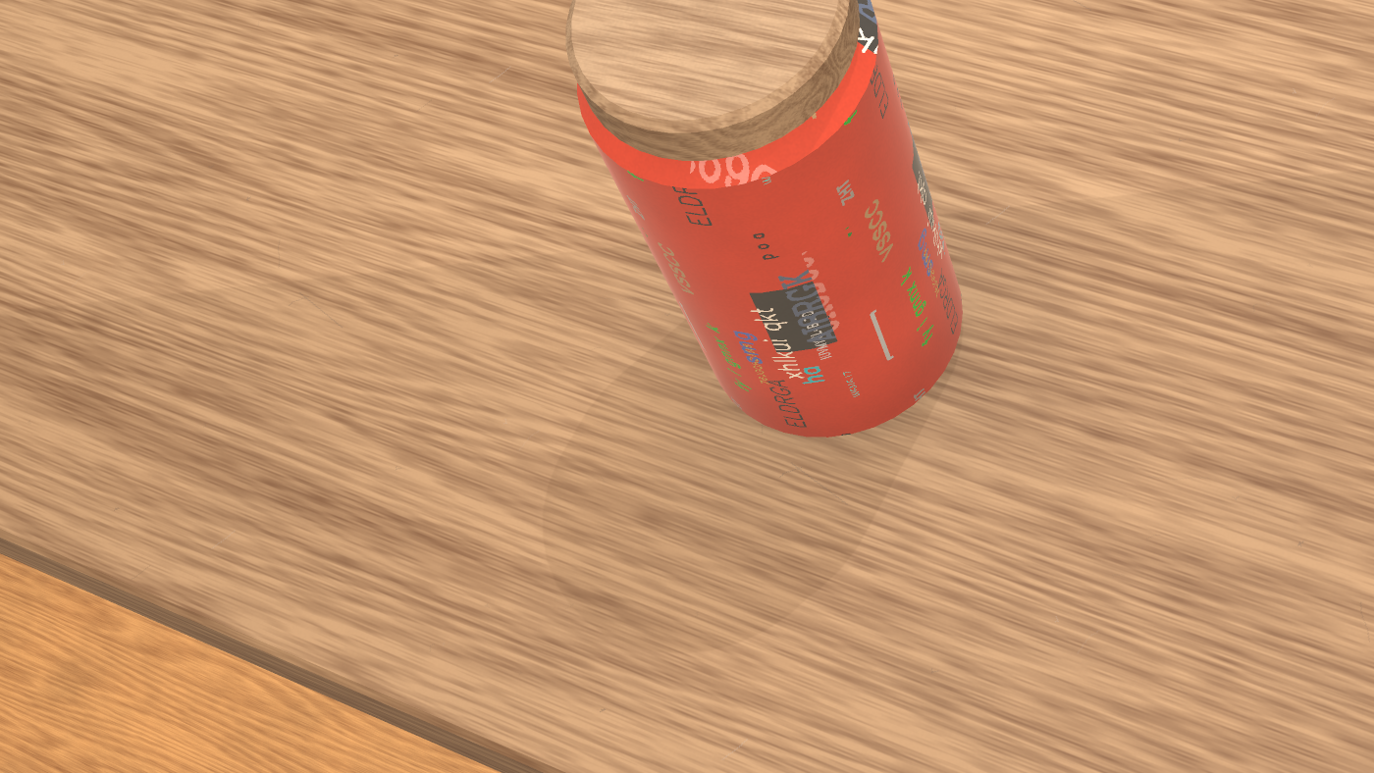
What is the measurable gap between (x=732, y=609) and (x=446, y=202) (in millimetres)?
169

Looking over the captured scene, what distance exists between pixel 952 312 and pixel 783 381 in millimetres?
53

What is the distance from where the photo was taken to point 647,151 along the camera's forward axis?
0.512 metres

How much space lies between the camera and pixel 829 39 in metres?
0.499

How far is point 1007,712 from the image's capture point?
573 millimetres

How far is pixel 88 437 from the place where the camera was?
68.8 centimetres

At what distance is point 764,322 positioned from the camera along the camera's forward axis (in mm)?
564

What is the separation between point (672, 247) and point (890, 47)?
163 mm

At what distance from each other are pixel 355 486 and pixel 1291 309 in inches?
10.36

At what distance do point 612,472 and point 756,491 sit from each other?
0.138 ft

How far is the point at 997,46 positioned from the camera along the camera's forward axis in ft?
2.198

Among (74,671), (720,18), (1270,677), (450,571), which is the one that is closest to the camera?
(720,18)

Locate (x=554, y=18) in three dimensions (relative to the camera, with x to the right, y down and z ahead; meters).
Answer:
(-0.042, -0.115, 0.719)

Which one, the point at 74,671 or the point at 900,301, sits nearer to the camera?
the point at 900,301

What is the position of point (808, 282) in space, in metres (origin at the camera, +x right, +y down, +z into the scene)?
(0.029, -0.025, 0.549)

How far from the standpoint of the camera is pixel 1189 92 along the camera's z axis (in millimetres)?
646

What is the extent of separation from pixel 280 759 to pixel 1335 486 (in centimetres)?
101.8

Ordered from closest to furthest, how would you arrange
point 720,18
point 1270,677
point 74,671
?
point 720,18 → point 1270,677 → point 74,671

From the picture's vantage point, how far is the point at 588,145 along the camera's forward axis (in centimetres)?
69.2

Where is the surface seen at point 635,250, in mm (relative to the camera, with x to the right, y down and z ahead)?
(-15, -40, 669)

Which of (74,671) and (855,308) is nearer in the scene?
(855,308)

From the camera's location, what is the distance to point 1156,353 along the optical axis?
609 millimetres

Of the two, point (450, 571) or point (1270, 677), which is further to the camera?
point (450, 571)
